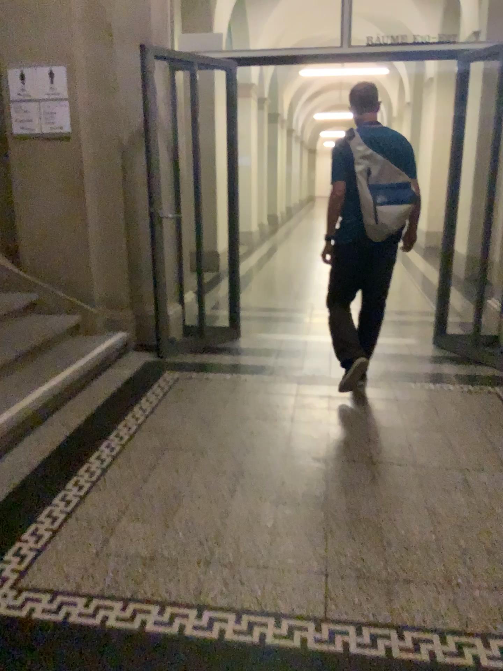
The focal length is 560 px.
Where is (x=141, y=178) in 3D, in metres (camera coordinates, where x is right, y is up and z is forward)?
(-0.82, 1.13, 4.26)

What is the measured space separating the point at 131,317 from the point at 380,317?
1.95 m

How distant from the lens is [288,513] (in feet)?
7.24

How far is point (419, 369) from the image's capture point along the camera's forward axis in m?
3.85

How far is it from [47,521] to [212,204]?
9.94 feet

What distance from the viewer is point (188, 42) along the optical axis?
4.47 meters

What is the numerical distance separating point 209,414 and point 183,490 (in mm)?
785

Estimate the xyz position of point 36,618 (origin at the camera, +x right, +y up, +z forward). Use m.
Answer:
(-0.64, -0.86, 1.68)

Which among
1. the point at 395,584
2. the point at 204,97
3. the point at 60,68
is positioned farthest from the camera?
the point at 204,97

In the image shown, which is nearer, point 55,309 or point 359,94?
point 359,94

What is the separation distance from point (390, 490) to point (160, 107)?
3.22 m

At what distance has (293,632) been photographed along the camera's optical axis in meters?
1.63

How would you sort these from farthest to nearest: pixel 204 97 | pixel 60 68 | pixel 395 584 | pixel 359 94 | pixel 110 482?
1. pixel 204 97
2. pixel 60 68
3. pixel 359 94
4. pixel 110 482
5. pixel 395 584

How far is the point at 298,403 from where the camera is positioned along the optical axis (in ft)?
10.7

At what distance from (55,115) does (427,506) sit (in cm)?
341

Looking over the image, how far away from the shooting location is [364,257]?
3.32 meters

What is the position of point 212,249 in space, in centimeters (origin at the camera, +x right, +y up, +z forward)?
(-32, 66, 470)

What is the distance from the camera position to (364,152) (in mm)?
3137

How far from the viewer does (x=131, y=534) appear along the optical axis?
2074 mm

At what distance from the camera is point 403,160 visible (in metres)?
3.16

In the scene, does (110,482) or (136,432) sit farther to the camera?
(136,432)

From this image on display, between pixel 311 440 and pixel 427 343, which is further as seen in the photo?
pixel 427 343

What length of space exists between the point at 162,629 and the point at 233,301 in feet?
10.8
